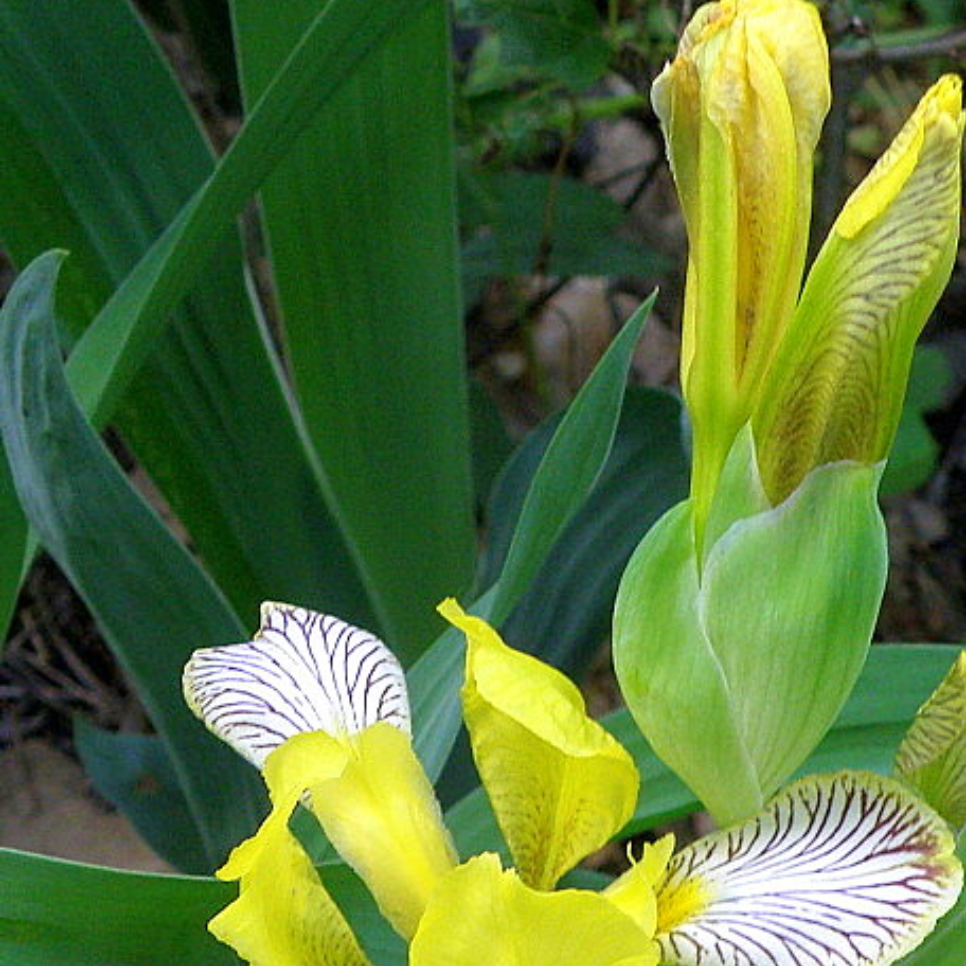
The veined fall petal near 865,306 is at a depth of 211 millimetres.
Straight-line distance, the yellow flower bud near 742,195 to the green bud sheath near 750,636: 37 millimetres.
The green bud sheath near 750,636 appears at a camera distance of 222 millimetres.
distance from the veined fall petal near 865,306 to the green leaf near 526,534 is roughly 70 millimetres
